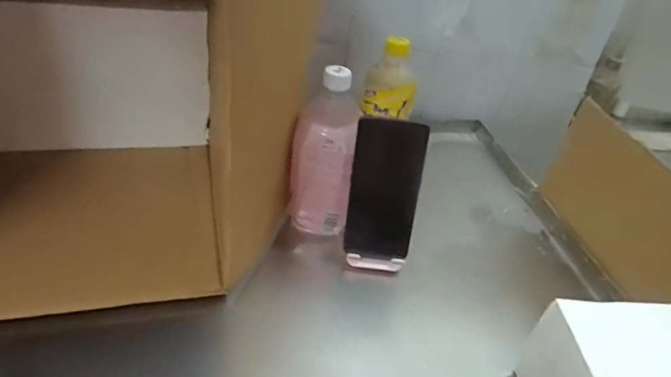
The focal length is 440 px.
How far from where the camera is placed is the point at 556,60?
0.766 metres

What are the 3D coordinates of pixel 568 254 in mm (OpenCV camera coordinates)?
(299, 85, 565)

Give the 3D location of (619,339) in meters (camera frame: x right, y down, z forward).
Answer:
(0.222, 0.118, 0.345)

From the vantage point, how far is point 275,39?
423mm

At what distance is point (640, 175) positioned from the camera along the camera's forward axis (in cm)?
47.9

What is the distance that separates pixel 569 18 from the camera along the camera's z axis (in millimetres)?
718

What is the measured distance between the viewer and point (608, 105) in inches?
37.33

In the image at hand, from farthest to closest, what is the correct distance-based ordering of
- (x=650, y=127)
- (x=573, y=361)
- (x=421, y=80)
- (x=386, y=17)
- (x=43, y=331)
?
1. (x=650, y=127)
2. (x=421, y=80)
3. (x=386, y=17)
4. (x=43, y=331)
5. (x=573, y=361)

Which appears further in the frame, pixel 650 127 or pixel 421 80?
pixel 650 127

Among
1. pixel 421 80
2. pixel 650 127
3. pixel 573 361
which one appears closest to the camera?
pixel 573 361

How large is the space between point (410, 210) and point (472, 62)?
0.389 meters

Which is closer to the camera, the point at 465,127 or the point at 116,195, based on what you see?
the point at 116,195

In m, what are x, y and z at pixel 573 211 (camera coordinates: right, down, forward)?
(0.306, 0.029, 0.566)

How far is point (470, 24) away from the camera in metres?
0.718

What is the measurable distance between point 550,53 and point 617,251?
0.399m

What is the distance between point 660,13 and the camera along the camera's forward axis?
0.854 metres

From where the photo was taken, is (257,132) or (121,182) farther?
(121,182)

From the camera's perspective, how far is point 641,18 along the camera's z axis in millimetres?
868

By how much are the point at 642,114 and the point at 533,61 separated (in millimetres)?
400

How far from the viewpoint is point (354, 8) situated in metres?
0.672

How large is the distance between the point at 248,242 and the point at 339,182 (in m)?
0.125

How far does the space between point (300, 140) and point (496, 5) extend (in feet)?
1.420

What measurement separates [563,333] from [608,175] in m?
0.256
